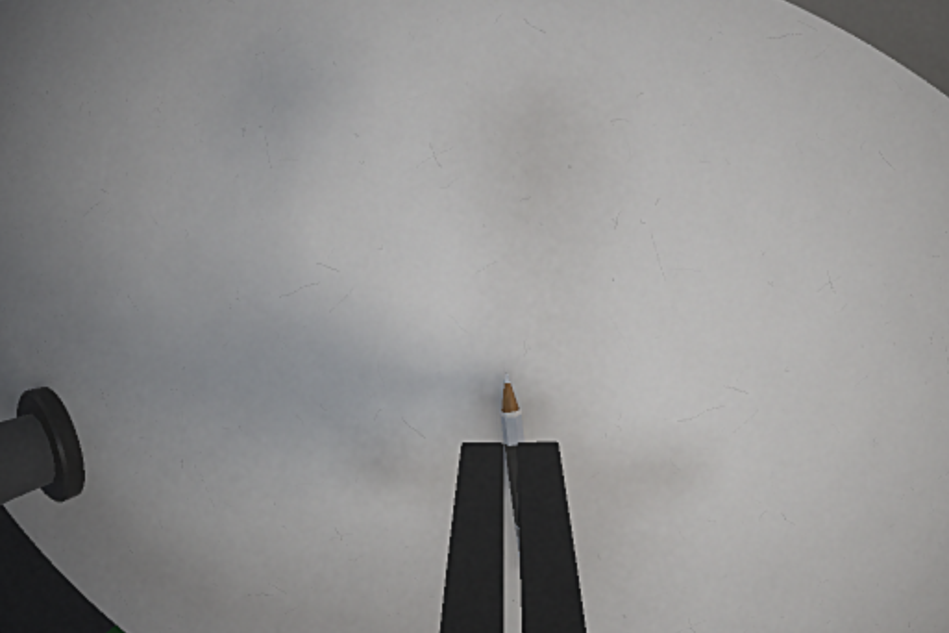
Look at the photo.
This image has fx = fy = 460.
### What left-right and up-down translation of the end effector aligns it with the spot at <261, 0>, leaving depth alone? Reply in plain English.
Needs 14.1 centimetres to the left and 18.7 centimetres up to point at the spot at <261, 0>.

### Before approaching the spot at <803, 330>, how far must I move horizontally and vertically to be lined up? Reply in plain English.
Go 13.4 centimetres to the right and 2.1 centimetres up.

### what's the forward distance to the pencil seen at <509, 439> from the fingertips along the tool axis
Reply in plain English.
3.1 centimetres more.

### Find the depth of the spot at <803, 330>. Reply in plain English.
Roughly 18.1 centimetres.

